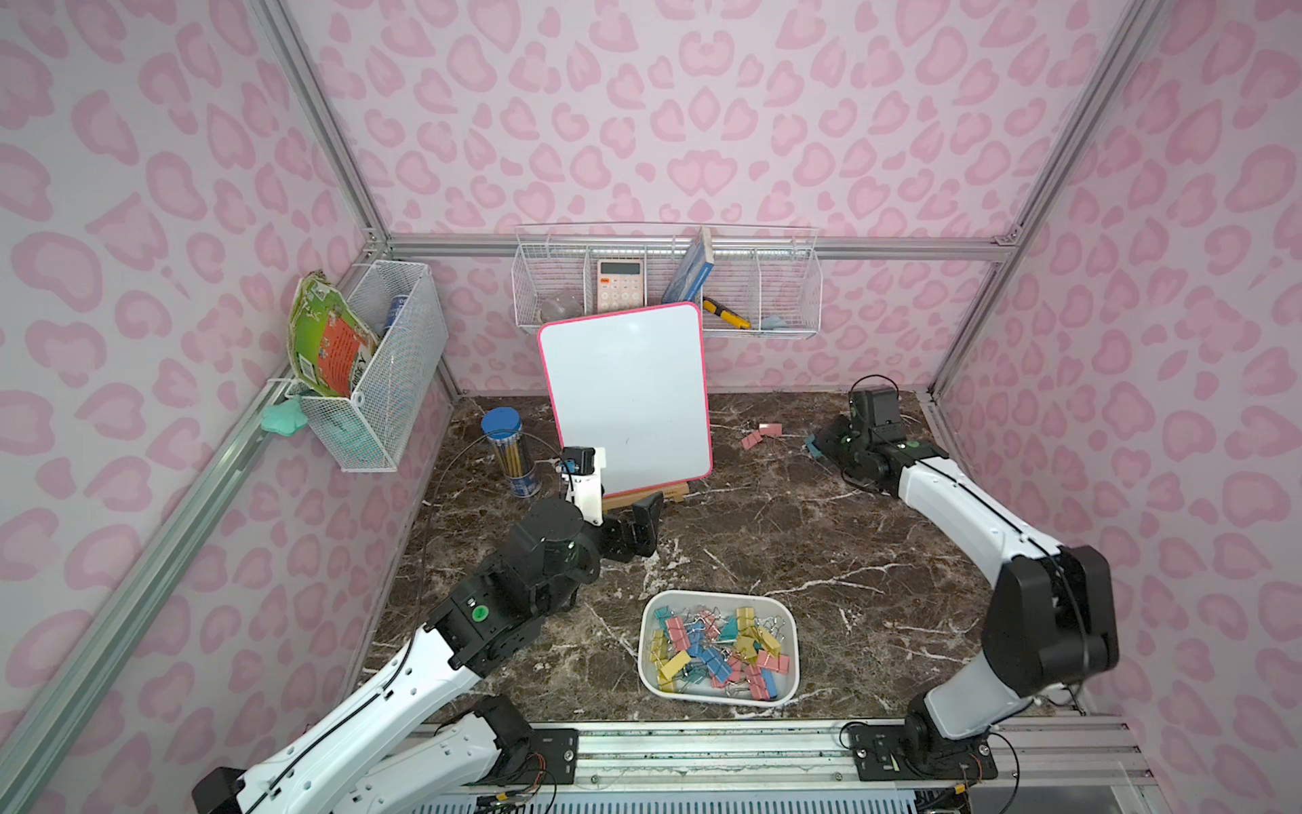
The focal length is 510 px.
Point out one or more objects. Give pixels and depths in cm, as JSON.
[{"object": "yellow binder clip left pile", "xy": [668, 664], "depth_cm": 77.7}, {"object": "blue lid pencil tube", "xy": [502, 426], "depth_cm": 90.6}]
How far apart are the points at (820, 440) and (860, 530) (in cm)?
28.0
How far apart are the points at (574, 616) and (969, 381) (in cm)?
100.0
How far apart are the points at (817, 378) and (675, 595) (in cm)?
67.9
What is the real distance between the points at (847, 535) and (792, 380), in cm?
42.9
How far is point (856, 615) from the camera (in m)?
0.89
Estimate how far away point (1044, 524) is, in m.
0.94
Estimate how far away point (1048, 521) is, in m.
0.93
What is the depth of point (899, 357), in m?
1.21
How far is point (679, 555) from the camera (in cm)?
96.0
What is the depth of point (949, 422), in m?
1.23
